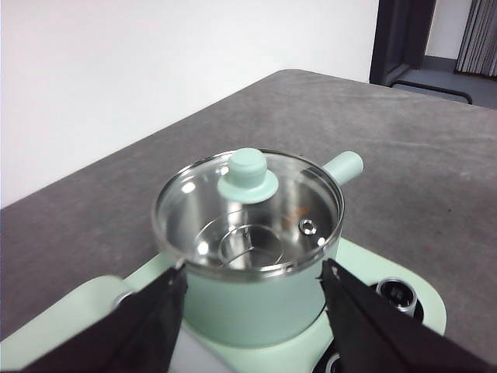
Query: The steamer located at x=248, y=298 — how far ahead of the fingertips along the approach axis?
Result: 9.9 centimetres from the fingertips.
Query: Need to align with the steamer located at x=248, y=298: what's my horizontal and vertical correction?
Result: Approximately 0.5 centimetres to the left and 8.9 centimetres down.
